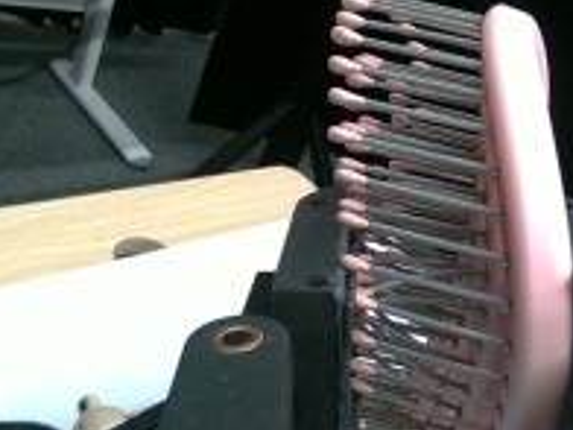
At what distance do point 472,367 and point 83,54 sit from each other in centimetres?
188.4

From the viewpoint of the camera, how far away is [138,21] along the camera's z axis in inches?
89.12

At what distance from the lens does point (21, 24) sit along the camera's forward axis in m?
2.10

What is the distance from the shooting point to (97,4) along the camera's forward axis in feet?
5.71

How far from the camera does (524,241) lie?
3.28 inches

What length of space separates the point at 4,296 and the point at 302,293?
0.41 metres

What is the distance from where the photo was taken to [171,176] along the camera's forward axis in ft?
5.82

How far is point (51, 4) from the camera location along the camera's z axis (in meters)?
1.76

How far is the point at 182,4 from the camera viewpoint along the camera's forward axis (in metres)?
2.31

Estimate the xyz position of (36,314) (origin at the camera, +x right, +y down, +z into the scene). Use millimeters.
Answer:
(-159, 64, 439)

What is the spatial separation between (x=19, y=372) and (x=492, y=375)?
0.37 m

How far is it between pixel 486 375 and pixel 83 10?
191.4cm

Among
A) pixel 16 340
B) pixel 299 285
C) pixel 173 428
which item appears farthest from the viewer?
pixel 16 340

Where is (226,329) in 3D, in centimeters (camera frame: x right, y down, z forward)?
(-0.7, 1.3, 7.7)

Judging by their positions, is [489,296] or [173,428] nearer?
[173,428]

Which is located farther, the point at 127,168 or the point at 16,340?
the point at 127,168

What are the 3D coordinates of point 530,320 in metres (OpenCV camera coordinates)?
(0.033, 0.014, 0.081)

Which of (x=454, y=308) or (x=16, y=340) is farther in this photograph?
(x=16, y=340)

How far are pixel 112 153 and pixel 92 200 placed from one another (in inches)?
48.33

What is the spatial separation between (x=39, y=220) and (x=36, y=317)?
0.395ft

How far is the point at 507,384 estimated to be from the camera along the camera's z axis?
0.08m

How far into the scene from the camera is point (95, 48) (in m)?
1.82

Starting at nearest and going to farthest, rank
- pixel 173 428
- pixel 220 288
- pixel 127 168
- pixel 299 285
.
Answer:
pixel 173 428 → pixel 299 285 → pixel 220 288 → pixel 127 168
